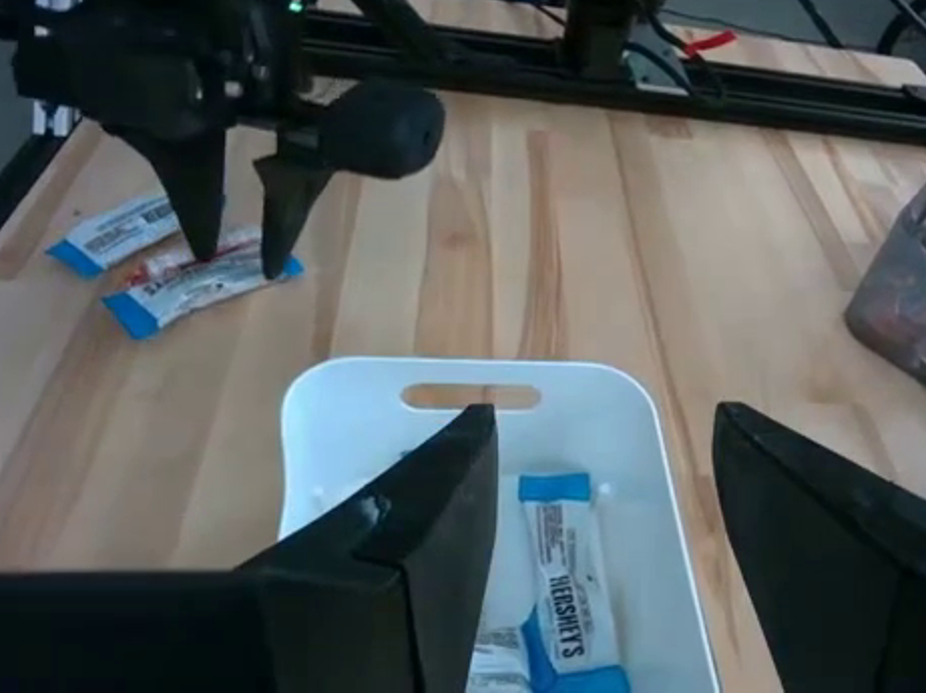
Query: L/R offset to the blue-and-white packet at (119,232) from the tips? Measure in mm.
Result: left by 254 mm
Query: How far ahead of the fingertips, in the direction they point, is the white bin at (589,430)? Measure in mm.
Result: around 152 mm
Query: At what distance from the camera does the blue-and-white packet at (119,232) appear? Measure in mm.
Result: around 356 mm
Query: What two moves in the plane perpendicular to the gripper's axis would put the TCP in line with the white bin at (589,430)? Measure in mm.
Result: right by 1 mm, then down by 86 mm
